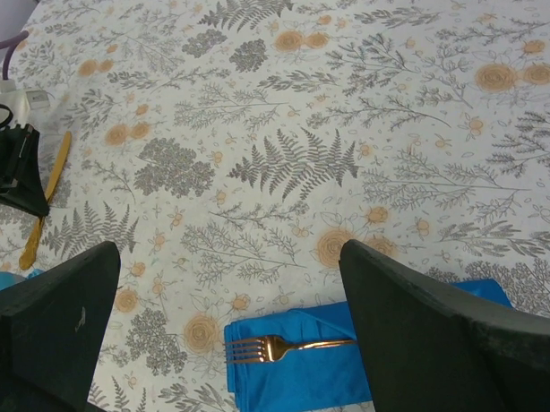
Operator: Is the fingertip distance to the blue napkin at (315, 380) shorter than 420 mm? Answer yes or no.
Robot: Yes.
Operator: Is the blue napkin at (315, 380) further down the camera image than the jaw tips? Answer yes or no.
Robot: Yes.
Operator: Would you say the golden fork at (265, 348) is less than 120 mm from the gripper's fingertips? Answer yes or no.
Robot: No.
